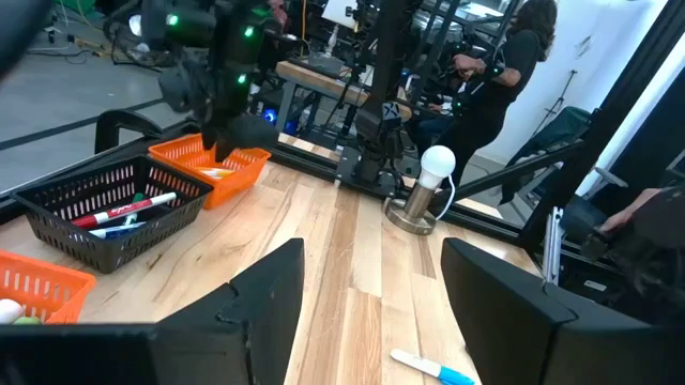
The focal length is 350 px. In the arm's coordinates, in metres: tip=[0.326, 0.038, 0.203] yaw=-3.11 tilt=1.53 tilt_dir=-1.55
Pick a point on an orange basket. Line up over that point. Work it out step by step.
Orange basket: pixel (50, 288)
Going straight down, the gripper lands: below the picture
Error right in the picture: about -0.195 m
Error up in the picture: about 0.117 m
Picture right, in the arm's axes = (cos(yaw), sin(yaw)) = (cos(-3.11), sin(-3.11)) = (-1.000, -0.032)
Picture up, in the arm's axes = (-sin(yaw), cos(yaw)) = (0.032, -1.000)
Move = error right * picture right + error up * picture up = -0.195 * (-1.000, -0.032) + 0.117 * (0.032, -1.000) = (0.199, -0.111) m
Target = tip + move = (0.326, 0.038) + (0.199, -0.111) = (0.525, -0.073) m
Distance to move = sqrt(0.199^2 + (-0.111)^2) = 0.228 m
Already lined up (within 0.02 m)? 0.228 >= 0.02, so no
